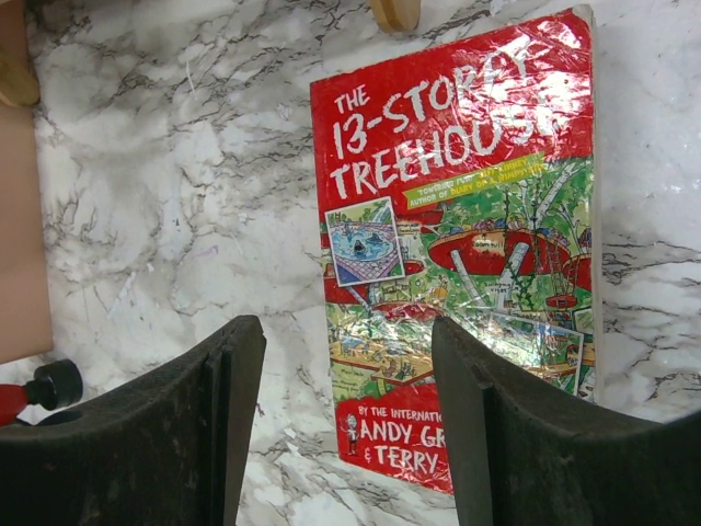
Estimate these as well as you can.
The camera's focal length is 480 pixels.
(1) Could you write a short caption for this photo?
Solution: A robot gripper reaches toward a paperback children's book lying on a marble-patterned surface.
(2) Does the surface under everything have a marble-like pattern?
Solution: Yes, it has a pale, marble-like pattern with grey veins.
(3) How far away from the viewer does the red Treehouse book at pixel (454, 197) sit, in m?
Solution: Roughly 0.202 m.
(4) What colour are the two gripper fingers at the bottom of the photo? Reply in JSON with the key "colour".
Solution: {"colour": "black"}
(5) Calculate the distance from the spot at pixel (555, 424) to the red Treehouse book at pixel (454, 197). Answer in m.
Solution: My estimate is 0.148 m.
